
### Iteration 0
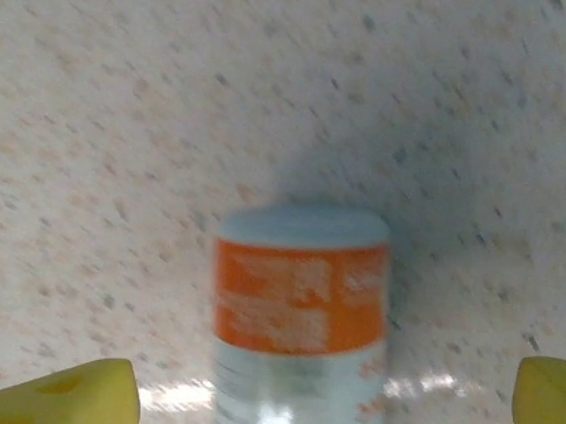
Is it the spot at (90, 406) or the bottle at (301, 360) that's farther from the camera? bottle at (301, 360)
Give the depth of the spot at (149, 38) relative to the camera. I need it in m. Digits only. 0.165
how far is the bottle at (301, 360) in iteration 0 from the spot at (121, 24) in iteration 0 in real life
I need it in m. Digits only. 0.117

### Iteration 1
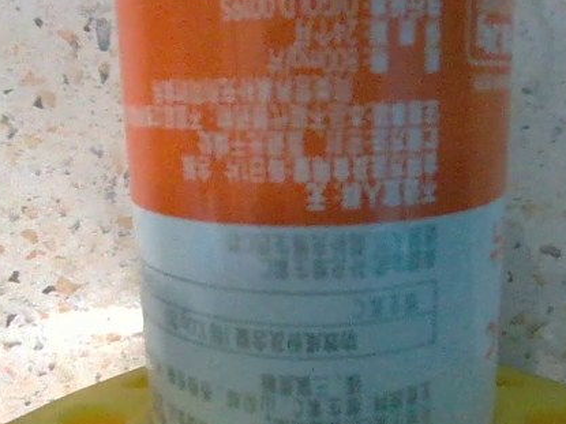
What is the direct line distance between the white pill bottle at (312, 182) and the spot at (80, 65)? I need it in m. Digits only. 0.061
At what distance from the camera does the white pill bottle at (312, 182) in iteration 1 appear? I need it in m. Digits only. 0.049

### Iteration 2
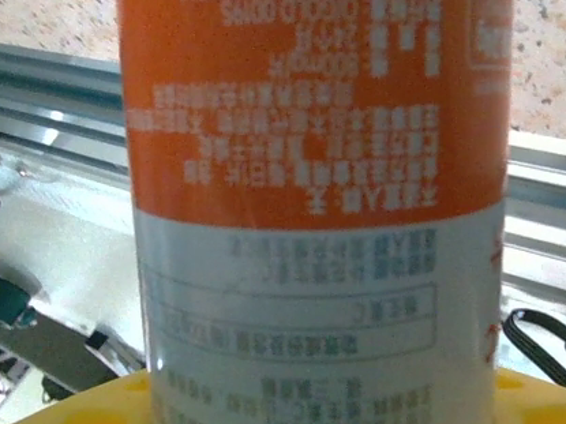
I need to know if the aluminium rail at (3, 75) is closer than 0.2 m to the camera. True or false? false
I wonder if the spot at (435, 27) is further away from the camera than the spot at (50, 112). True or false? false
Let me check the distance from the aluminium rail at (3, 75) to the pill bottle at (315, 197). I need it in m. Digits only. 0.337
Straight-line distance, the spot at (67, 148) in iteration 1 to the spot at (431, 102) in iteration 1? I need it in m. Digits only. 0.070
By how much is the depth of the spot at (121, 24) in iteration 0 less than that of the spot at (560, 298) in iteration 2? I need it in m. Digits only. 0.055

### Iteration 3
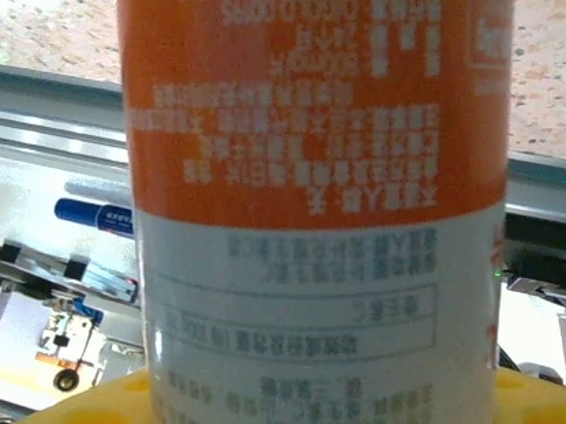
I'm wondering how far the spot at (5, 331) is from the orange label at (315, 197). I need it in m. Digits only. 4.998

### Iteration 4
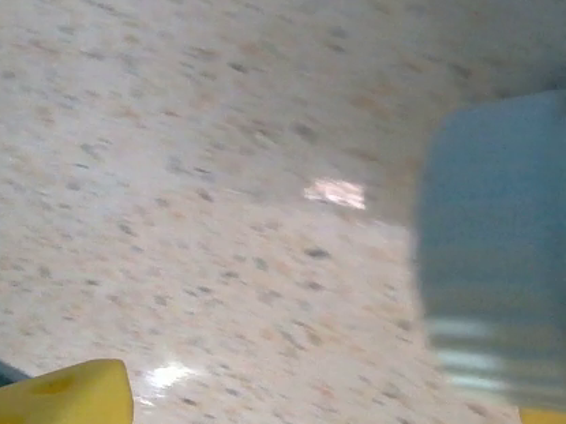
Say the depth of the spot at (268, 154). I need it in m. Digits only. 0.121
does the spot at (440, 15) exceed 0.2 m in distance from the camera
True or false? false
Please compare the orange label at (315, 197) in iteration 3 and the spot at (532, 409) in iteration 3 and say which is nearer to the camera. orange label at (315, 197) in iteration 3
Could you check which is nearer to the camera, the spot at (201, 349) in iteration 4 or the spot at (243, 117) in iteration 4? spot at (243, 117) in iteration 4
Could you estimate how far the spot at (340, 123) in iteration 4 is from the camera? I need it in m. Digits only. 0.107
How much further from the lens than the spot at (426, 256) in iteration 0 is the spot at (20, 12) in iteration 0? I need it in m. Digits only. 0.024
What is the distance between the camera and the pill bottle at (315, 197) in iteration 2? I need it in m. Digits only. 0.051
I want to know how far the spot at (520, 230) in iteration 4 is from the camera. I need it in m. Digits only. 0.056
